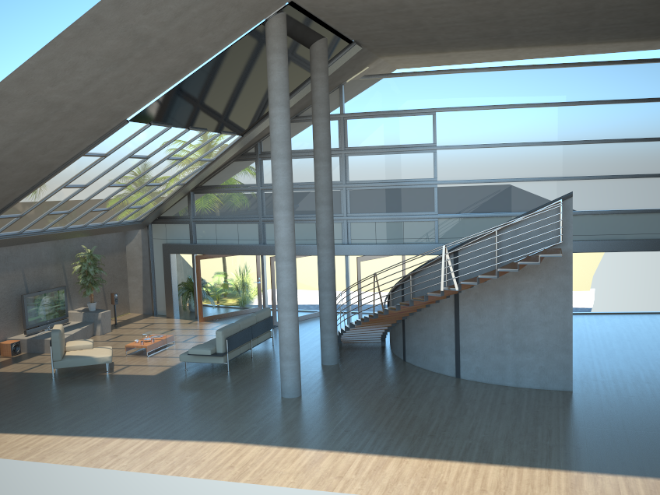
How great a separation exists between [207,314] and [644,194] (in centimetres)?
1243

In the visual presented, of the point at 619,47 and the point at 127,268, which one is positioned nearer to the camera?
the point at 619,47

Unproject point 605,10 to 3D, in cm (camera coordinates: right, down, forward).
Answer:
(541, -464, 1341)

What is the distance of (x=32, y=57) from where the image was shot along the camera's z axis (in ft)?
31.4

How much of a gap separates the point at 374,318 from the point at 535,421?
3782 millimetres

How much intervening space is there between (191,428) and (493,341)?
5.74 meters

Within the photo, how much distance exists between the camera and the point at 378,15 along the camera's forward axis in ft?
43.7

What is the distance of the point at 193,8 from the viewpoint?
34.6 feet

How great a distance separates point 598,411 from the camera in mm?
11358

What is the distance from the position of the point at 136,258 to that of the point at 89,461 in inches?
489

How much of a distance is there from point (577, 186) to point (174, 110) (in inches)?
396

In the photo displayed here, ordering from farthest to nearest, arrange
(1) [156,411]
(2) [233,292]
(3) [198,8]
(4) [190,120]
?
(2) [233,292]
(4) [190,120]
(1) [156,411]
(3) [198,8]

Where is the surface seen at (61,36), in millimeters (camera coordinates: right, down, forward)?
(-3632, -2846, 9466)

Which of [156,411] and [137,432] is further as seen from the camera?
[156,411]

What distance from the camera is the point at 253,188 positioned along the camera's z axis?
19.6 meters

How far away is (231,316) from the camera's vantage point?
829 inches

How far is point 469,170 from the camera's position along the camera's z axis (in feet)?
58.2

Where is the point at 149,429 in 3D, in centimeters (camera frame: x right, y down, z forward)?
(-296, 299, 1141)

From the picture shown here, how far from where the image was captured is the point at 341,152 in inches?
729

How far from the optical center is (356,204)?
18.6 meters

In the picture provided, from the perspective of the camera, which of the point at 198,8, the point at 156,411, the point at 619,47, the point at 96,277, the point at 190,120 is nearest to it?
the point at 198,8

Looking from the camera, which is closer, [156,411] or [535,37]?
[156,411]

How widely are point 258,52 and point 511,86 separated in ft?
23.7
